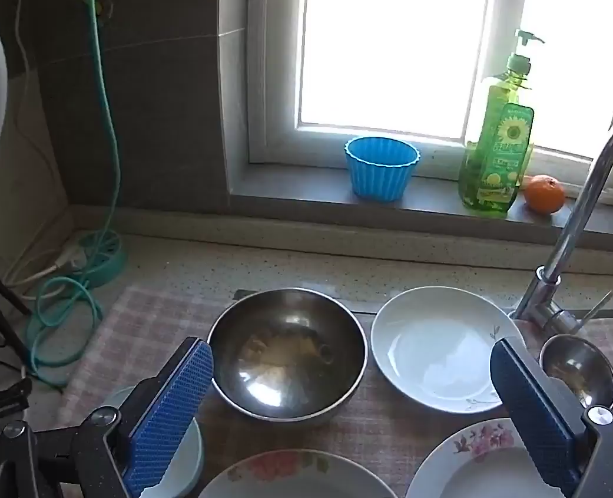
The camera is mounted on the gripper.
| the surface at column 76, row 301 distance from the surface at column 151, row 333 | 7 inches. |
| more distant: the surface at column 151, row 333 or the surface at column 340, row 238 | The surface at column 340, row 238. |
| camera range to the surface at column 375, row 56 | 21 inches. |
| depth to the surface at column 338, row 30 | 20 inches. |
| the surface at column 59, row 244 camera range | 22 inches. |
| the surface at column 140, row 116 camera range | 19 inches. |
| the surface at column 76, row 301 depth | 19 inches. |
| Euclidean distance the surface at column 375, row 56 to the surface at column 340, row 238 | 12 inches. |
